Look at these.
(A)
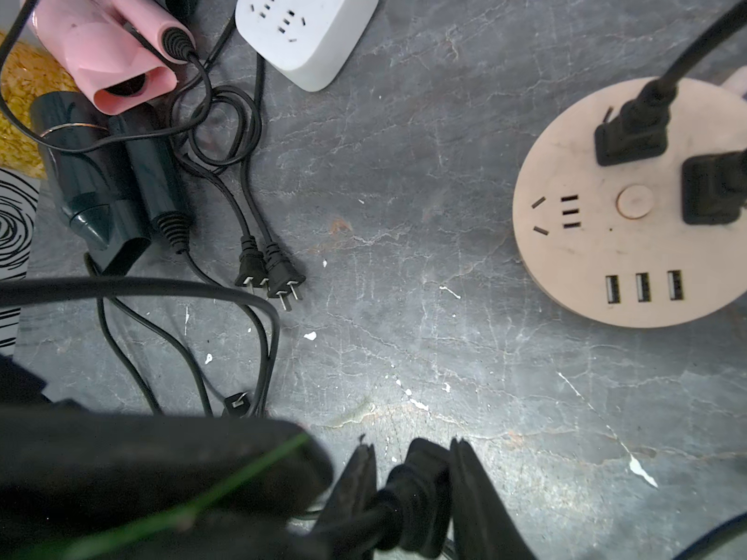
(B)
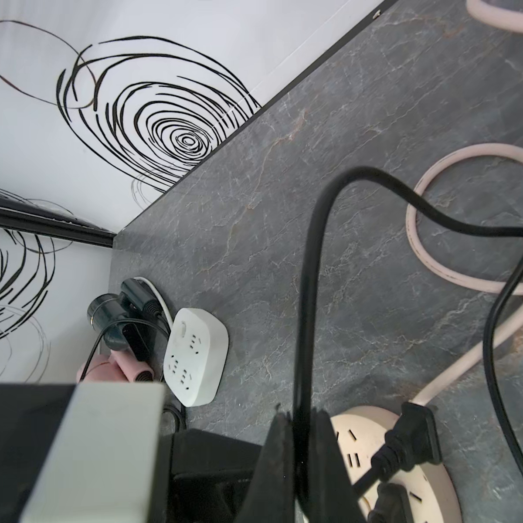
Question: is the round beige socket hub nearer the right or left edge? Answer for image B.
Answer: Right.

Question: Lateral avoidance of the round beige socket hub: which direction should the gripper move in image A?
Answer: Left.

